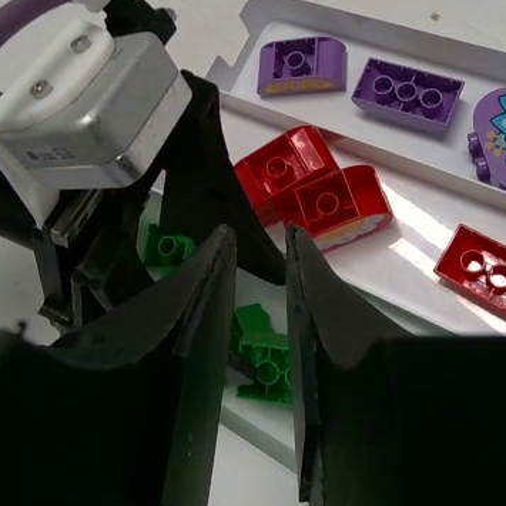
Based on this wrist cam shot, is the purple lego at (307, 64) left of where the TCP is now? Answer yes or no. no
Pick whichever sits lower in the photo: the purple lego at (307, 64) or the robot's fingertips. the robot's fingertips
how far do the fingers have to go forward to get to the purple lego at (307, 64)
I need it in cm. ~22.0 cm
